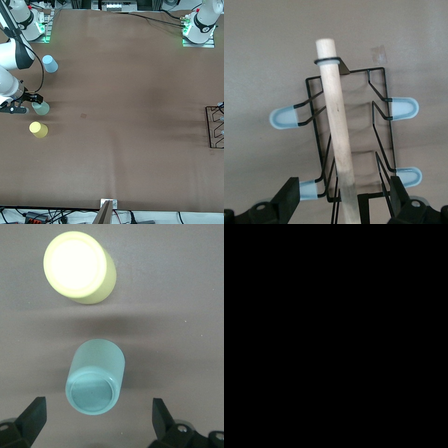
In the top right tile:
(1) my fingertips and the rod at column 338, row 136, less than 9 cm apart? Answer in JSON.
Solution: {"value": true}
